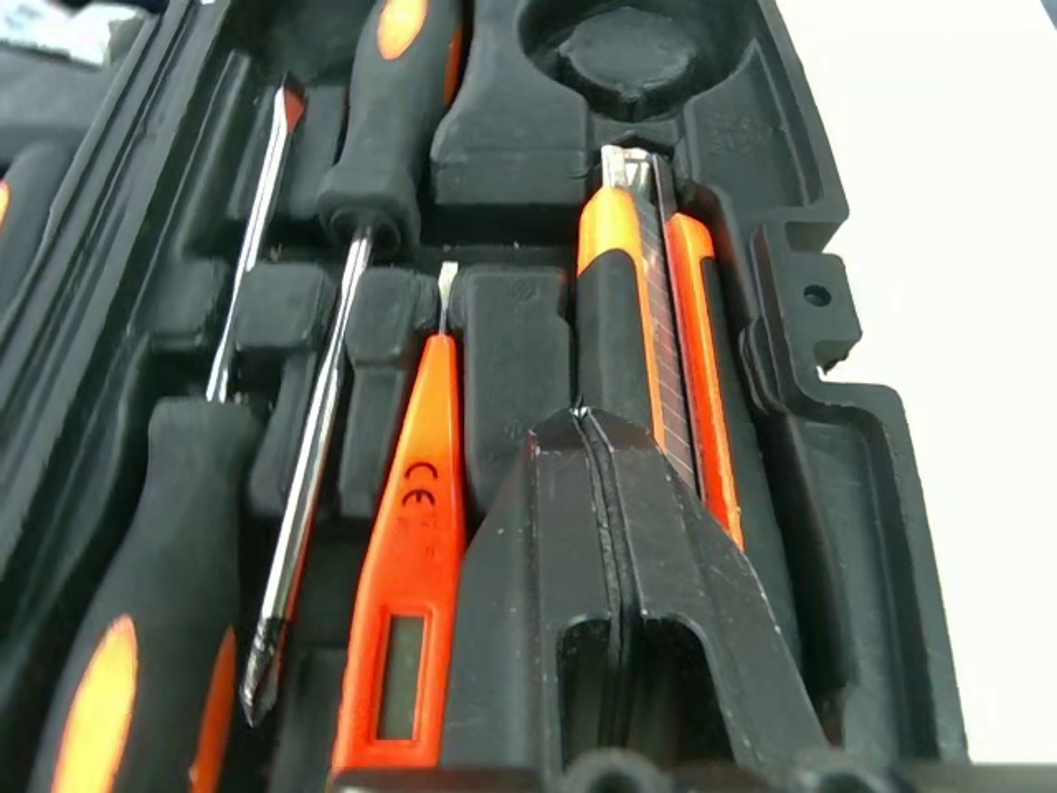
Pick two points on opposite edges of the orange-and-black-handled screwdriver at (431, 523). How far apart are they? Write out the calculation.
Physical size ~ 1.4 cm
Endpoints: (378, 516), (465, 528)
Size in the image = sqrt((465 - 378)**2 + (528 - 516)**2) = 88 px
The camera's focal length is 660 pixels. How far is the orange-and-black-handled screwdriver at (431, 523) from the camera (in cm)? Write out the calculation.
Depth = focal length * physical size / size in the image = 660 * 1.4 / 88 = 10.5 cm
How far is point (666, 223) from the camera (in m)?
0.139
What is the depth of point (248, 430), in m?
0.116
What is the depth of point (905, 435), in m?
0.105
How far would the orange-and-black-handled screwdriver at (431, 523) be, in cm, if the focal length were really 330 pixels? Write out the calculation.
Depth = focal length * physical size / size in the image = 330 * 1.4 / 88 = 5.2 cm
